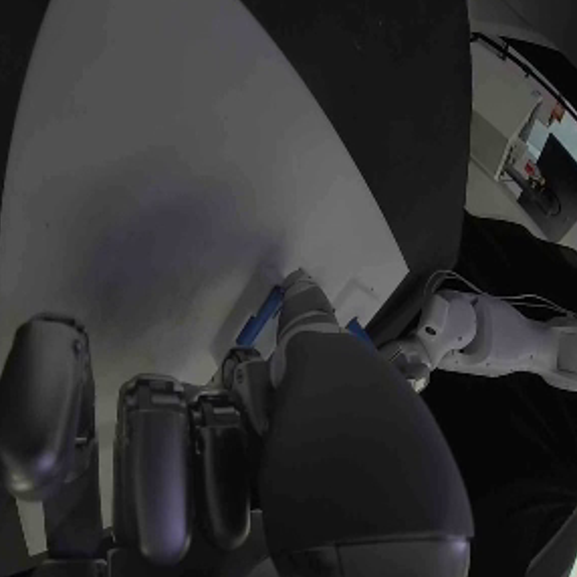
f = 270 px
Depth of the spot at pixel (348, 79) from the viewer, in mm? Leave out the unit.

115

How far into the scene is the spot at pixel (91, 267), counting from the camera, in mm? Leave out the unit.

79

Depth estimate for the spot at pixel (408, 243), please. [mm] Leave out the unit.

297

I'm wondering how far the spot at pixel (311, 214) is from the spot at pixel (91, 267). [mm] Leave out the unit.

111

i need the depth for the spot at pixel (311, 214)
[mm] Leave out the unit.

151

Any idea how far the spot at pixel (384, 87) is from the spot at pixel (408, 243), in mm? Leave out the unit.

188

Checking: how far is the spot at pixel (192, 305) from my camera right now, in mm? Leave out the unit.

126

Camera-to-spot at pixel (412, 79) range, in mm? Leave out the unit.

145

